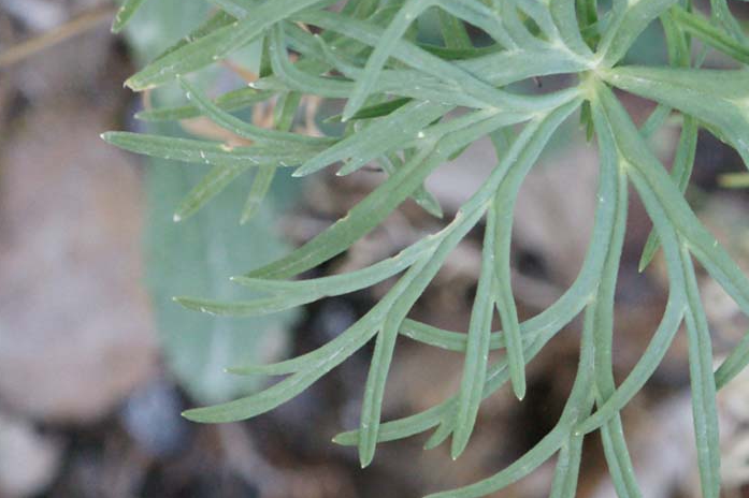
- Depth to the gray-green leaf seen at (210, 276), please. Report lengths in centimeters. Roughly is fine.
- Its depth is about 20 centimeters.
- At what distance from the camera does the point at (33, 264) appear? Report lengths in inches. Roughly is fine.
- Its depth is about 9 inches.
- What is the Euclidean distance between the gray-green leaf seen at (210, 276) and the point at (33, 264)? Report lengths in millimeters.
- Around 31 millimeters, point to point.
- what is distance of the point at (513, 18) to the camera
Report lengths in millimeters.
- Close to 131 millimeters.
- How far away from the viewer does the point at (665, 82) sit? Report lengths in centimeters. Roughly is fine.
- It's 13 centimeters away.
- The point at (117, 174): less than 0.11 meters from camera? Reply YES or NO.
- NO
